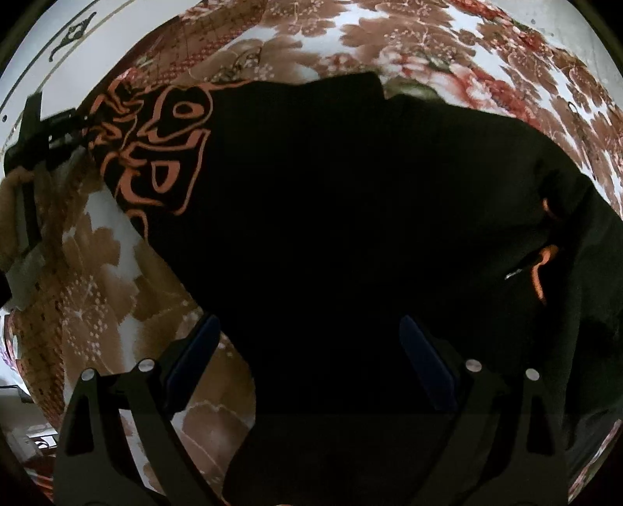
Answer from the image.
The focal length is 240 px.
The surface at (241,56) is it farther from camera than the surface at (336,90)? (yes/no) yes
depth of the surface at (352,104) approx. 18.3 cm
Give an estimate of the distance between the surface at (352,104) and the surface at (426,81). approx. 10.9 cm
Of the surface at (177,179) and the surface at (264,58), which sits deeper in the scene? the surface at (264,58)
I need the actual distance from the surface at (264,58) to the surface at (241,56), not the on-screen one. approx. 4.0 cm
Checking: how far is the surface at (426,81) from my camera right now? approx. 19.3 cm
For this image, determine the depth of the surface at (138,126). approx. 21.3 cm
